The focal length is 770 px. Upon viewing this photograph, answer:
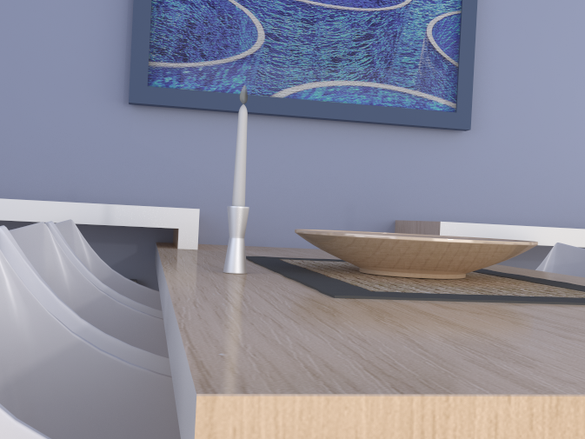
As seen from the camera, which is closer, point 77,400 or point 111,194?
point 77,400

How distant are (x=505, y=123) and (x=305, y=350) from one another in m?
2.56

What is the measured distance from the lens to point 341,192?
2.87 metres

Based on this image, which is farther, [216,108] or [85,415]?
[216,108]

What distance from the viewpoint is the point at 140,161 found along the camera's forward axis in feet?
8.97

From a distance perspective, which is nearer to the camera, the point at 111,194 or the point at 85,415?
the point at 85,415

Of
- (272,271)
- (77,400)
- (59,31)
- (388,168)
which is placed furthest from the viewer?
(388,168)

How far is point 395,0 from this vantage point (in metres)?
2.83

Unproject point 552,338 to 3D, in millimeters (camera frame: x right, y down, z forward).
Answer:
(255, 117, 747)

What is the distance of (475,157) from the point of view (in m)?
2.97

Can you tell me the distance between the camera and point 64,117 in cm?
269

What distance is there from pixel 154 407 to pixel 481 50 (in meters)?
2.32

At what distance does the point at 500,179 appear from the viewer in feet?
9.79

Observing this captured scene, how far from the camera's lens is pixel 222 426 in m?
0.45

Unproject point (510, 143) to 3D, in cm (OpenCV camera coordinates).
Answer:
(85, -30, 299)

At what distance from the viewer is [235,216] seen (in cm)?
141

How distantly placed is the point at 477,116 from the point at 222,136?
3.25 ft

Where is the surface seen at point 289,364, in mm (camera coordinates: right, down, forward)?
(-2, 104, 550)

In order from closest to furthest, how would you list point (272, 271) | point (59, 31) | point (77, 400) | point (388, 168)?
point (77, 400) → point (272, 271) → point (59, 31) → point (388, 168)

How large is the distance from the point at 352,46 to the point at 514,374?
7.77 ft

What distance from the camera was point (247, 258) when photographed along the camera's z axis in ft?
6.28

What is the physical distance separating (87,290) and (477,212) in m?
1.81

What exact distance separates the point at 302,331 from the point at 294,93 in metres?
2.12
